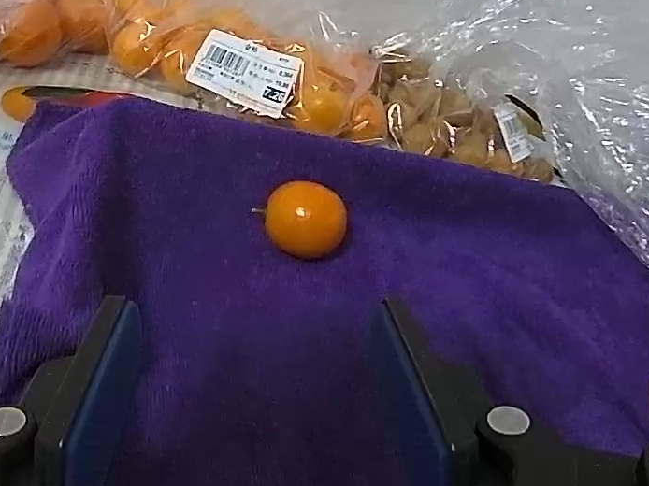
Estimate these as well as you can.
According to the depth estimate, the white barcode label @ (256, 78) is thirty-two centimetres from the camera.
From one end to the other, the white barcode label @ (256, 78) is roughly six centimetres.
